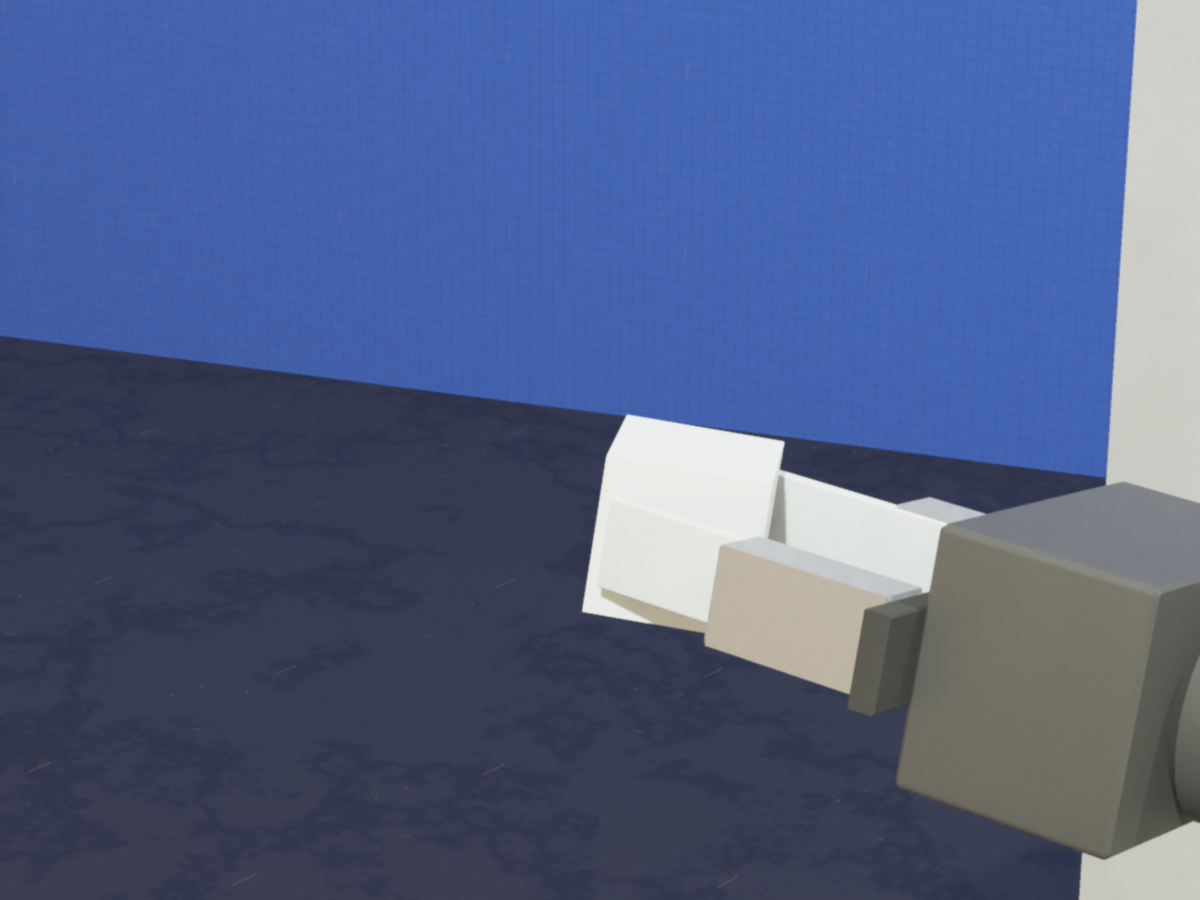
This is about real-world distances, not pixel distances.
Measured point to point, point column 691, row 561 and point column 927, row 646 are 0.2 ft apart.
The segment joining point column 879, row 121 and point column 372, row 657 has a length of 2.5 ft.
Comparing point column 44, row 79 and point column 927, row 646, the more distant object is point column 44, row 79.
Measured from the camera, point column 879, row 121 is 11.0 ft away.
